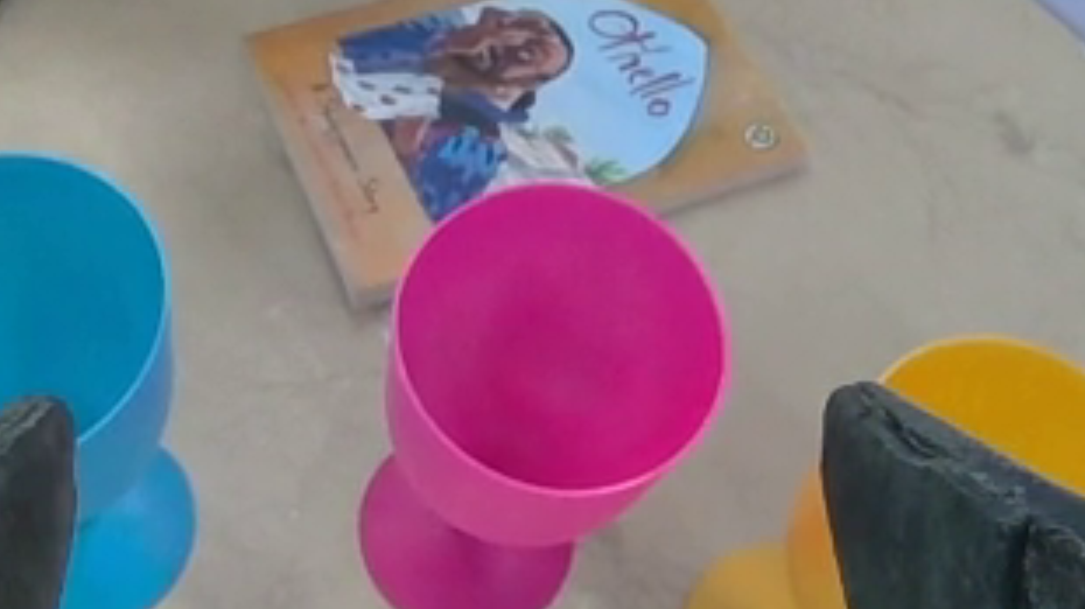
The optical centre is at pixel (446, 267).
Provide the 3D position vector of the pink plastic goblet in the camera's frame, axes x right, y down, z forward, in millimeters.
[31, 17, 391]

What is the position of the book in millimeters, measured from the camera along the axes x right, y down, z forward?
[59, -84, 572]

